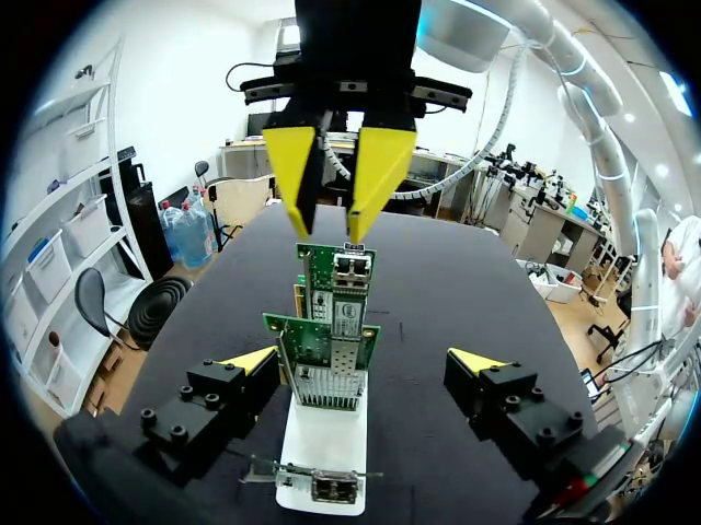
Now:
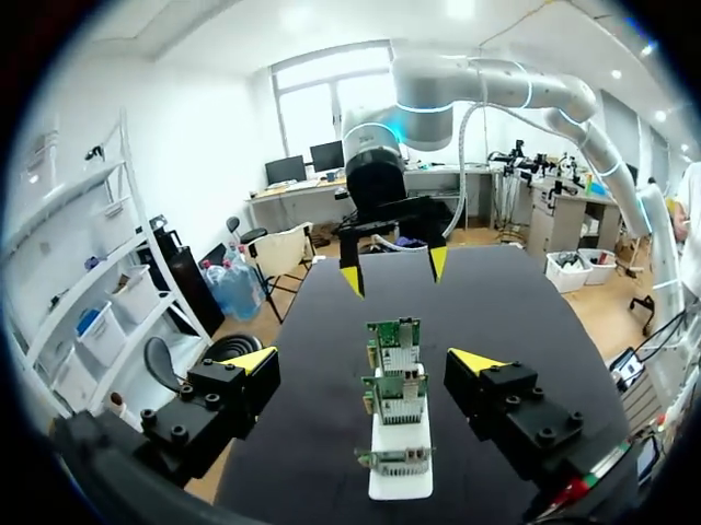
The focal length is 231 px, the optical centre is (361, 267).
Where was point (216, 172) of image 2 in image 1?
[197, 113]
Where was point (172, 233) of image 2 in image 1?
[138, 167]
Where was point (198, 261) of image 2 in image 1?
[158, 201]
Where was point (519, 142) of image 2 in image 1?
[511, 147]
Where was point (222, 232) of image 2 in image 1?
[189, 175]
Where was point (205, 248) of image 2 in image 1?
[168, 190]
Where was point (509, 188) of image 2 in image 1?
[489, 189]
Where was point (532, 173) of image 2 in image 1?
[517, 178]
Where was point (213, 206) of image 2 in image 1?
[186, 149]
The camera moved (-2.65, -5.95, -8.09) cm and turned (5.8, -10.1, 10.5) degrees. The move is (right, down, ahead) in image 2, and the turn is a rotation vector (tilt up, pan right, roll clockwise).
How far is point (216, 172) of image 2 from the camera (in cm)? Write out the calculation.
Match in image 1: (197, 113)
Lens distortion: too large to triangulate
Depth by eye ~ 202.0 cm
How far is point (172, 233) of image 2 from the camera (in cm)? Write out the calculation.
Match in image 1: (138, 167)
Lens distortion: too large to triangulate
Depth by eye ~ 132.8 cm
